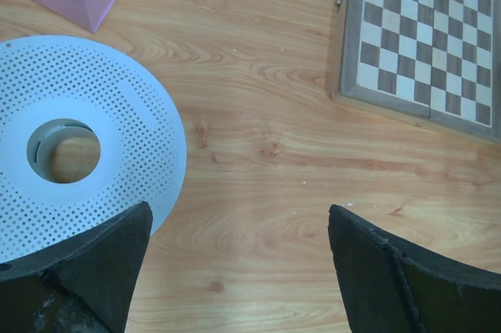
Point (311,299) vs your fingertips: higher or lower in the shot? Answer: In the shot, point (311,299) appears lower than the fingertips.
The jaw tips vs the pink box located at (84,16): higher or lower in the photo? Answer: In the photo, the jaw tips appear lower than the pink box located at (84,16).
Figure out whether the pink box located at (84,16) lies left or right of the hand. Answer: Left, judging by the image.
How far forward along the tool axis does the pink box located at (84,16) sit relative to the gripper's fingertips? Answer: It's 0.236 m.
